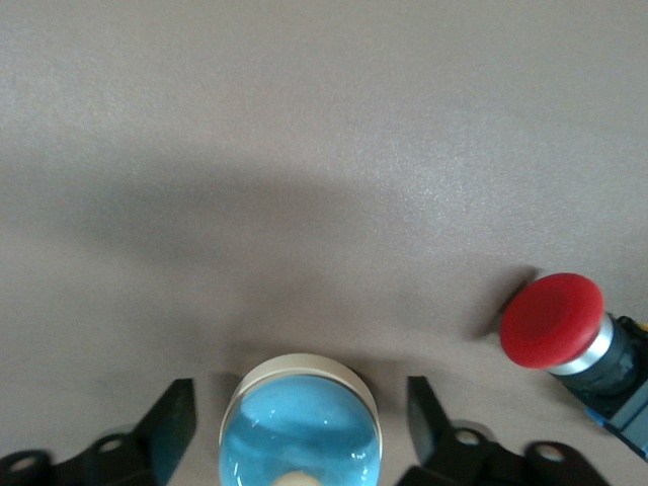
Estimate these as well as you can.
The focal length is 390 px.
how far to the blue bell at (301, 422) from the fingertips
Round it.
4 cm
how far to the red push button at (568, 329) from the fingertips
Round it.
10 cm
